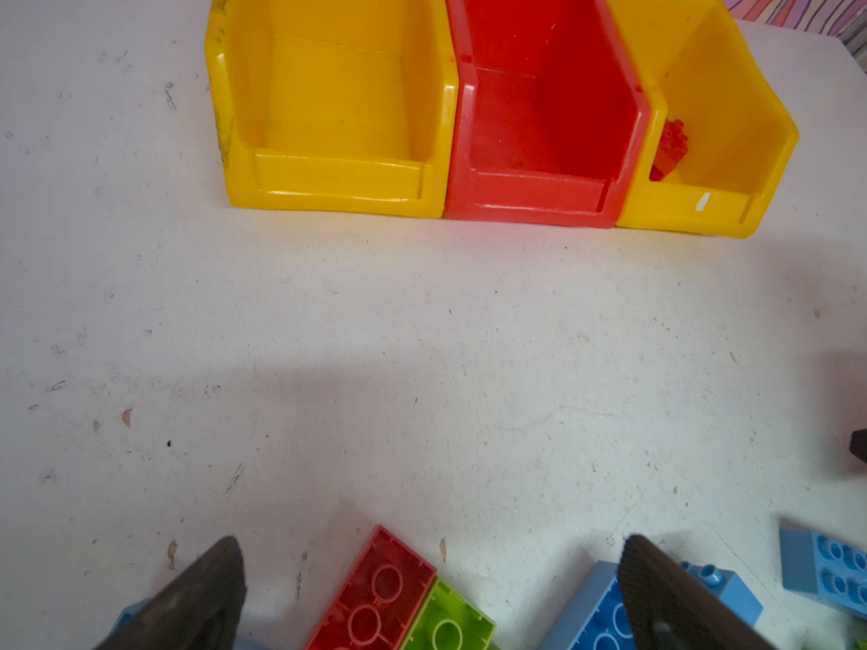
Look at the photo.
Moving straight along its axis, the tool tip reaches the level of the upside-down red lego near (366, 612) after 0.04 metres.
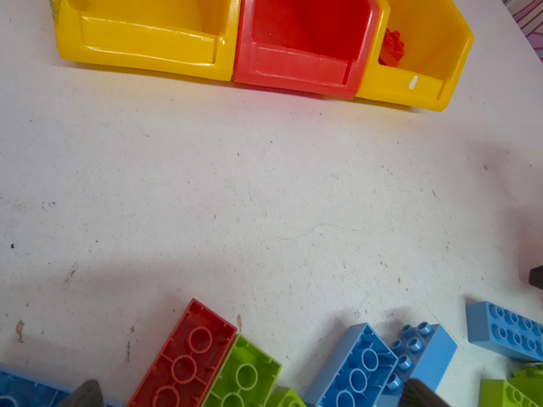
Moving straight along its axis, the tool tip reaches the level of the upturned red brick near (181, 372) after 0.06 metres.
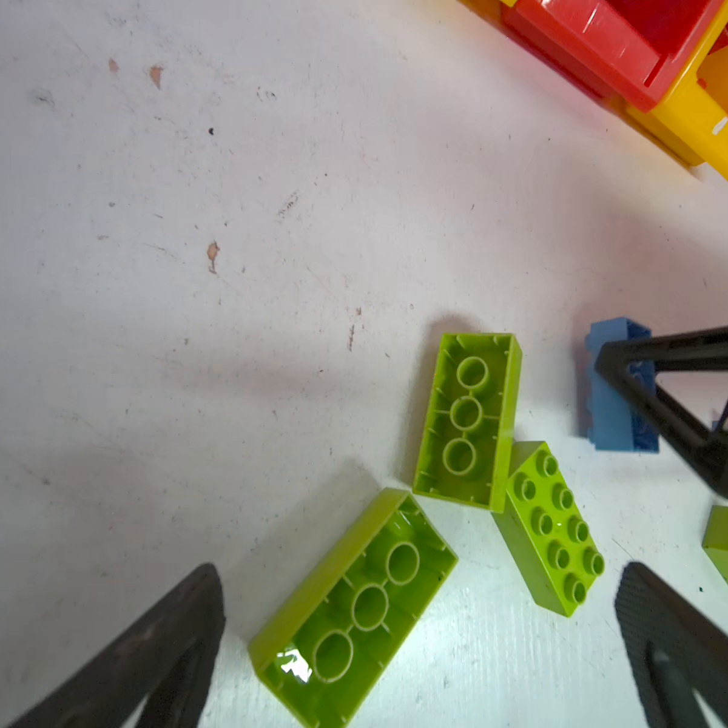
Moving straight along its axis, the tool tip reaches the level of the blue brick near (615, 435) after 0.11 metres.
